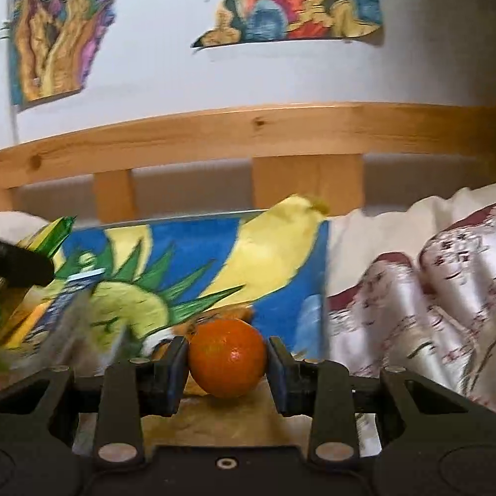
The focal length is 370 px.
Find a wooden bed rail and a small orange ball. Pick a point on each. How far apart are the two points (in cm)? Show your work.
Wooden bed rail: at (301, 148), depth: about 36.8 cm
Small orange ball: at (226, 349), depth: about 12.6 cm
Offset across the image: about 16.3 cm
Depth offset = 36.8 - 12.6 = 24.2 cm
Straight-line distance = sqrt(offset across the image^2 + depth offset^2) = sqrt(16.3^2 + 24.2^2) = 29.2 cm
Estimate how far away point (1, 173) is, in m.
0.432
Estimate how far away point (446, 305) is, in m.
0.202
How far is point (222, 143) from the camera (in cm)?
37.9
